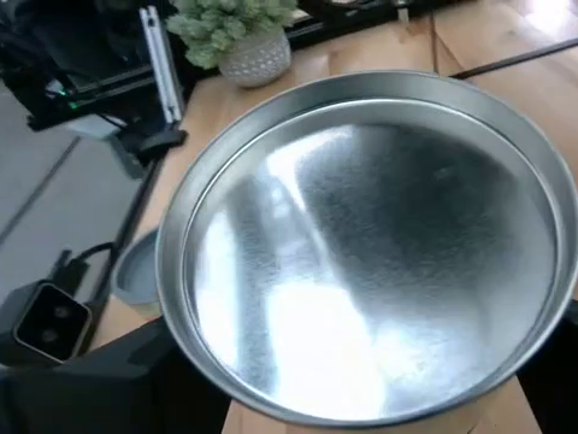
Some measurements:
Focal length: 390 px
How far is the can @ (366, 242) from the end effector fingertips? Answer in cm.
About 1.8 centimetres.
